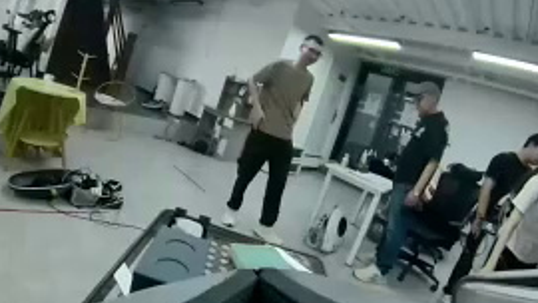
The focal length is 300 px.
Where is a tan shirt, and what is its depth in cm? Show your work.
Location: (285, 84)
Opposite edges: (265, 133), (289, 63)
Size in pixels = √((289 − 265)² + (133 − 63)²) = 74 px
Physical size ≈ 60.0 cm
Distance = focal length × physical size ÷ size in pixels = 300 × 60.0 ÷ 74 = 243.2 cm
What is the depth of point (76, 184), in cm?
202.7
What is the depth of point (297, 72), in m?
2.397
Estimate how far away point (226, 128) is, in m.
4.713
